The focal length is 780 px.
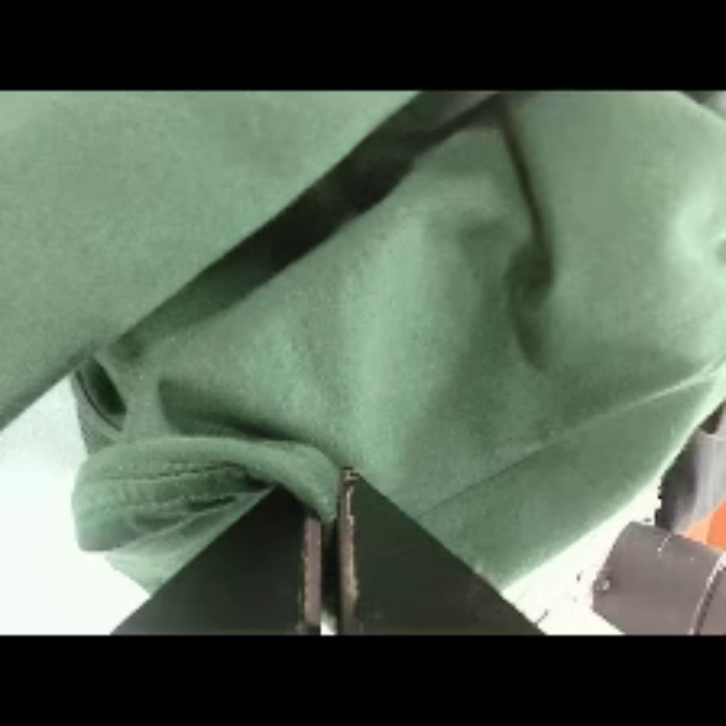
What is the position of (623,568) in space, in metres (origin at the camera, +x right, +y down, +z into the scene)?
(0.213, 0.145, 0.582)

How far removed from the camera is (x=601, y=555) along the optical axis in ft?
1.915

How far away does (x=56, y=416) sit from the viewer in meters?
0.198

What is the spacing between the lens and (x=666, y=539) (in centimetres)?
58.5

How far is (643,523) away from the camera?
2.041ft

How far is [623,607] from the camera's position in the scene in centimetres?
57.2

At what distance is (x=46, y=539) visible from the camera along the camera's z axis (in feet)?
0.679

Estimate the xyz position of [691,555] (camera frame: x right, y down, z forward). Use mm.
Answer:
(255, 130, 561)

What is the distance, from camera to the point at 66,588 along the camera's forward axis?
0.708 feet

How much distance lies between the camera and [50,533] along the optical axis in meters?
0.207

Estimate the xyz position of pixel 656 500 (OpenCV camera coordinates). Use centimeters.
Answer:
(26.8, 10.6, 65.5)

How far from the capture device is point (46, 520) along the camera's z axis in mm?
205
